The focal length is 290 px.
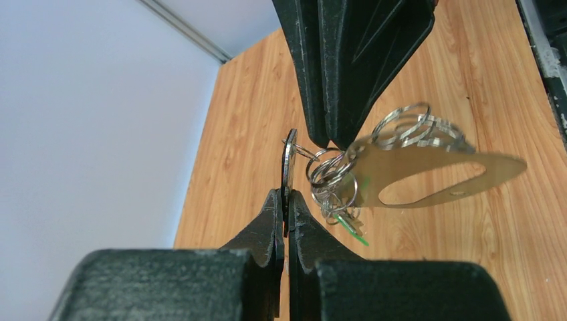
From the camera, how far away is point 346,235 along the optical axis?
1.291ft

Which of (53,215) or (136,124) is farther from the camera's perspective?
(136,124)

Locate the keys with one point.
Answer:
[290, 157]

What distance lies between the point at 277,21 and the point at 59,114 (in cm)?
57.3

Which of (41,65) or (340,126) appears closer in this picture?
(340,126)

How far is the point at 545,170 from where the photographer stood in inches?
10.98

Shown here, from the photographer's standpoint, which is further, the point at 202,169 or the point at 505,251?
the point at 202,169

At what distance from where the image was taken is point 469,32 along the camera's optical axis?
0.389m

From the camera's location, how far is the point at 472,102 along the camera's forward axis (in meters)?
0.351

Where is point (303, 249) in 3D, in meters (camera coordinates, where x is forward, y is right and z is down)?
(0.078, 0.004, 0.023)

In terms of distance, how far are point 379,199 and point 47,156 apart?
616 mm

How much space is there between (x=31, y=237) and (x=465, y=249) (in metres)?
0.684

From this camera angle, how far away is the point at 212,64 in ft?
3.020

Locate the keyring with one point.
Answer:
[327,166]

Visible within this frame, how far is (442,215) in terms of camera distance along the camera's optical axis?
1.064 feet

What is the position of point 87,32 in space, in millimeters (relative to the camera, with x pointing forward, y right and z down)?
(653, -460, -299)

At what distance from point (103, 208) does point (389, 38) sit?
663mm

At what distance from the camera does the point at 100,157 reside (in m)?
0.623

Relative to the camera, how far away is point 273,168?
548 mm
